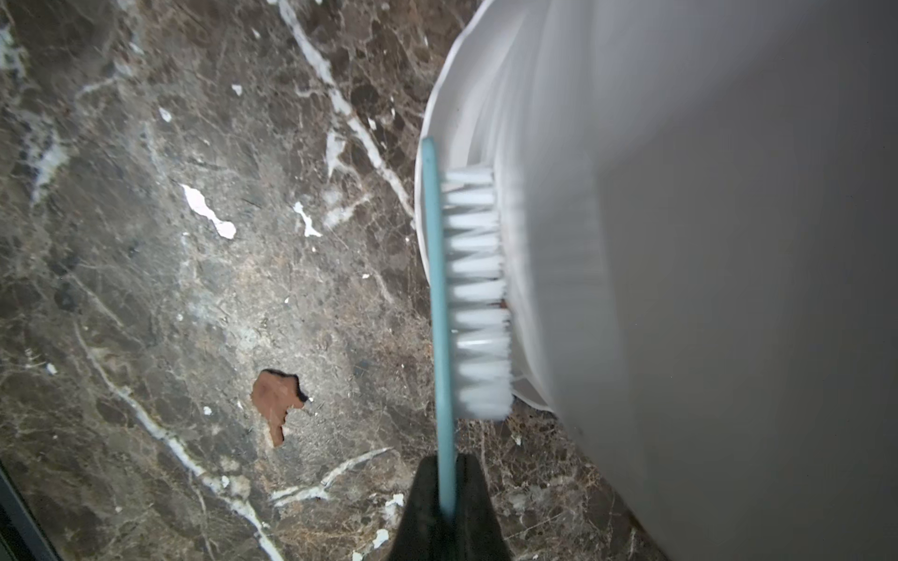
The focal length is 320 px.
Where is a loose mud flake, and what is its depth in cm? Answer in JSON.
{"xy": [276, 398], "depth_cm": 16.8}
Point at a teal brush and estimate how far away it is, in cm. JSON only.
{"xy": [440, 291], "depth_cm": 7.6}
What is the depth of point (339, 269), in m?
0.165
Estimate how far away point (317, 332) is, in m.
0.168
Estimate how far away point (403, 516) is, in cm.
6.9
